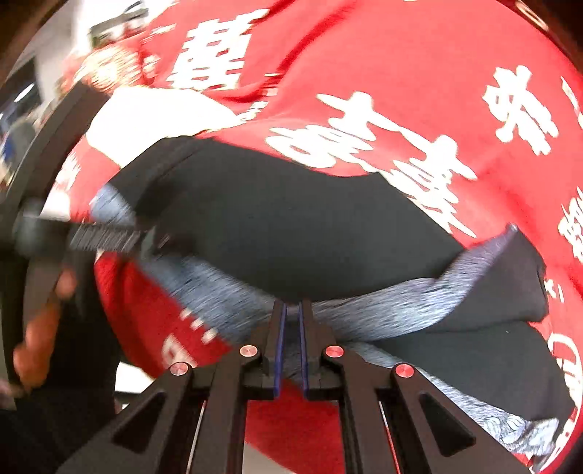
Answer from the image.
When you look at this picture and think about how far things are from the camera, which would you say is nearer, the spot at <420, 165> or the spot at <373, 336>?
spot at <373, 336>
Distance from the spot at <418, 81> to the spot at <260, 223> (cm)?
40.8
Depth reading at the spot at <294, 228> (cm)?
20.2
